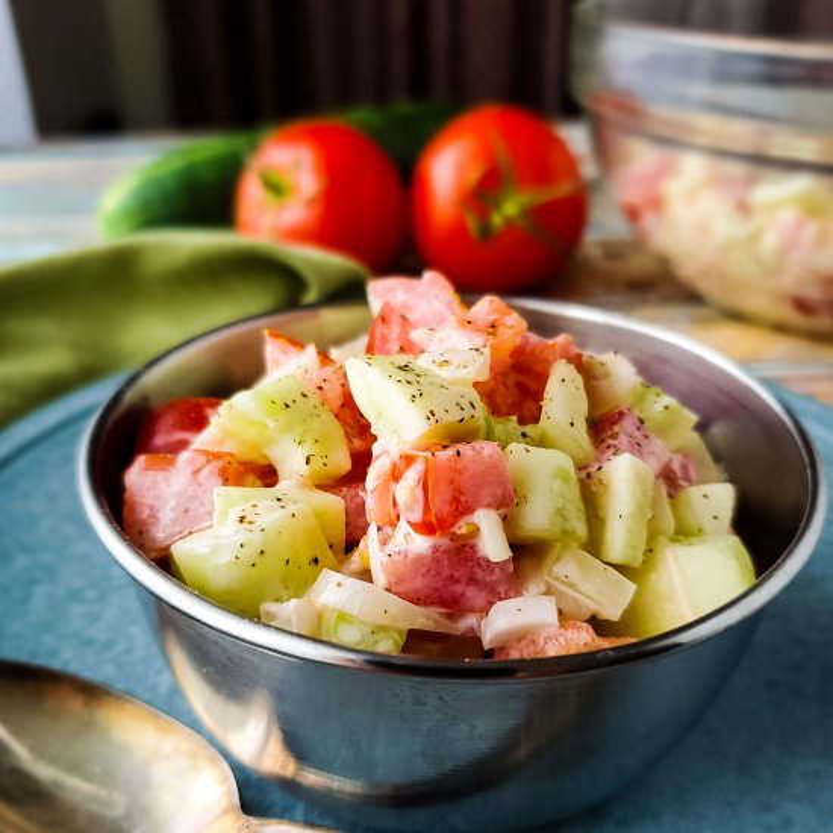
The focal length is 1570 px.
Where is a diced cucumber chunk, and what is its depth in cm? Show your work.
Position in the image: (253, 556)
Edges: (174, 573), (326, 542)
Span in the image = sqrt((326 - 174)^2 + (573 - 542)^2) = 155 px
Actual span: about 2.9 cm
Distance = focal length * actual span / span in the image = 1570 * 2.9 / 155 = 29.4 cm
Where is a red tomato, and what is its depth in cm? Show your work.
Position in the image: (497, 200)
Edges: (497, 288), (499, 105)
Span in the image = sqrt((499 - 497)^2 + (288 - 105)^2) = 183 px
Actual span: about 6.5 cm
Distance = focal length * actual span / span in the image = 1570 * 6.5 / 183 = 55.8 cm
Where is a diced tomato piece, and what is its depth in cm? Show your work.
Position in the image: (438, 485)
Edges: (368, 496), (508, 476)
Span in the image = sqrt((508 - 368)^2 + (496 - 476)^2) = 141 px
Actual span: about 2.6 cm
Distance = focal length * actual span / span in the image = 1570 * 2.6 / 141 = 29.0 cm
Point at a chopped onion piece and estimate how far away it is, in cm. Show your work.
Position in the image: (374, 603)
Edges: (312, 585), (456, 630)
Span in the image = sqrt((456 - 312)^2 + (630 - 585)^2) = 151 px
Actual span: about 2.7 cm
Distance = focal length * actual span / span in the image = 1570 * 2.7 / 151 = 28.1 cm
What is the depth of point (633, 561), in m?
0.30
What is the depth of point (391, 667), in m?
0.26
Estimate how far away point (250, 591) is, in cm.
29.0
